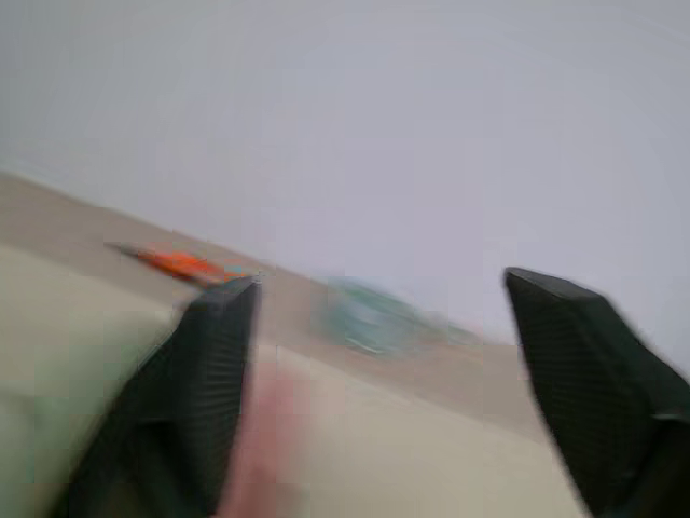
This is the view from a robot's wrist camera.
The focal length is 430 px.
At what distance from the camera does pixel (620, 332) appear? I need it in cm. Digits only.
6.6
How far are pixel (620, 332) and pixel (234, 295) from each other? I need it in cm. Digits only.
6.6
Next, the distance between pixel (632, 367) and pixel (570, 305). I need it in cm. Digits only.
1.4
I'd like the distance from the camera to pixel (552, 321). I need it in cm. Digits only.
7.7
